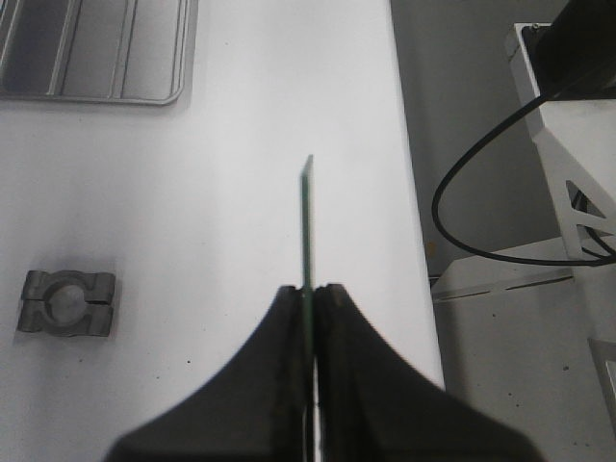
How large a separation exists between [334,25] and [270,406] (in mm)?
400

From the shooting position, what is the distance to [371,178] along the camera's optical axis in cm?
36.3

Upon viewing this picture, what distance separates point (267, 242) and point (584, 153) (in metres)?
0.252

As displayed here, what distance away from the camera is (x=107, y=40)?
1.248 ft

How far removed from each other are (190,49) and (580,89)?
0.320m

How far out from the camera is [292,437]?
2.44 inches

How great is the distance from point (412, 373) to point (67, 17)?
1.359 feet

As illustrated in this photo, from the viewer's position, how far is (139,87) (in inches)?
14.42

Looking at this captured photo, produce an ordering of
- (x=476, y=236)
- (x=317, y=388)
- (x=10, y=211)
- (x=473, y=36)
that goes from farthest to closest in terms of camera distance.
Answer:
(x=473, y=36) > (x=476, y=236) > (x=10, y=211) > (x=317, y=388)

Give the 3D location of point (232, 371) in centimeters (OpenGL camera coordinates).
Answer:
(-1.3, -2.7, -7.9)

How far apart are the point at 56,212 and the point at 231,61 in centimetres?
17.7

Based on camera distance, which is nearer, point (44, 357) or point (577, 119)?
point (44, 357)

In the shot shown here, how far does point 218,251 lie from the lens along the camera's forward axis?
1.075 ft

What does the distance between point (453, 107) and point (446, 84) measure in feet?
0.242

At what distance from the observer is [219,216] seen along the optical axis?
33.8cm

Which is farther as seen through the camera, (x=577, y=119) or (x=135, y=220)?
(x=577, y=119)

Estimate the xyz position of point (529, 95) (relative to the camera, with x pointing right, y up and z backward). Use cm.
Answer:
(18.3, 9.4, -39.3)

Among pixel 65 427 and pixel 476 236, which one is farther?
pixel 476 236

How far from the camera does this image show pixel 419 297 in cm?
33.1

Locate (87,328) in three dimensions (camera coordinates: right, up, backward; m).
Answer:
(-0.134, -0.072, -0.288)

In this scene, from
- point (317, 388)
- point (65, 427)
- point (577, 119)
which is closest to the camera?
point (317, 388)

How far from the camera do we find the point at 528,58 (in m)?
0.404

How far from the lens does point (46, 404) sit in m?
0.280
